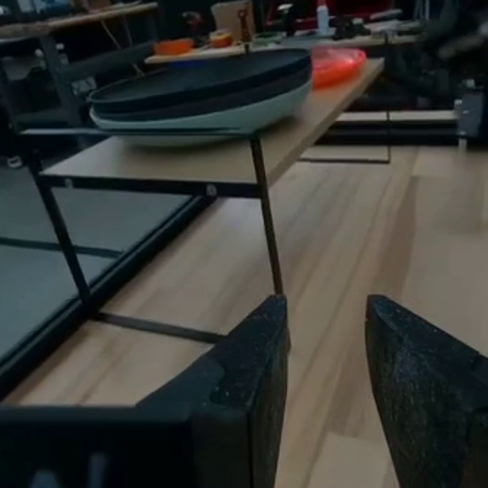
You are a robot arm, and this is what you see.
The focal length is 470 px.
**Question:** What advance is still needed to bring the fingertips level with the black plate located at column 149, row 98 (meters)? Number only.
**Answer:** 0.250

**Question:** Up or down, and how much, to bring the fingers in line with the black plate located at column 149, row 98 in the wrist camera picture (meters)?
**Answer:** up 0.036

**Question:** I need to line up with the black plate located at column 149, row 98. How far sideways (meters)?
**Answer:** left 0.110

